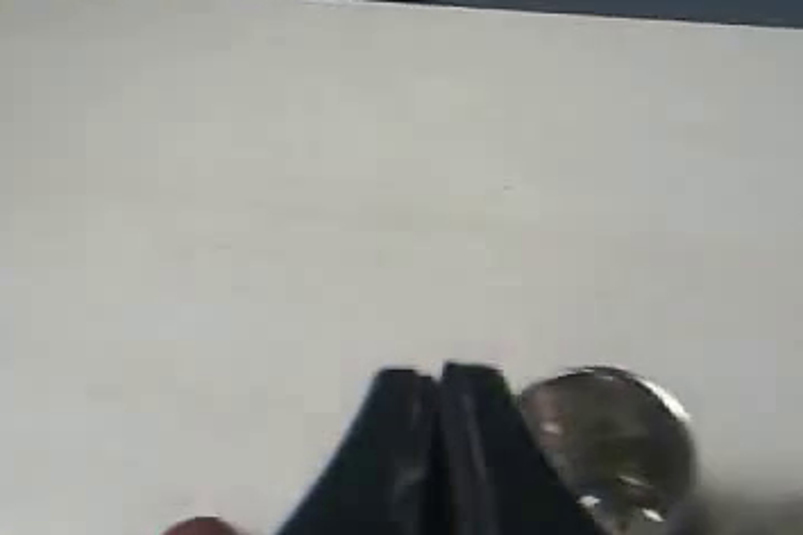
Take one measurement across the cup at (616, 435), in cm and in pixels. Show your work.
Actual span: about 5.9 cm
Edges: (569, 372), (676, 515)
Span in the image = sqrt((676 - 569)^2 + (515 - 372)^2) = 179 px
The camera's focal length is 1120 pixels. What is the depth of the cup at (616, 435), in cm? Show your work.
Depth = focal length * actual span / span in the image = 1120 * 5.9 / 179 = 36.9 cm
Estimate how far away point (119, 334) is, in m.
0.547
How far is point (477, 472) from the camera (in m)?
0.092
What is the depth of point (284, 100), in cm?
66.6
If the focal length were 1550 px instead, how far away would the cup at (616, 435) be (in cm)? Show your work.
Depth = focal length * actual span / span in the image = 1550 * 5.9 / 179 = 51.1 cm
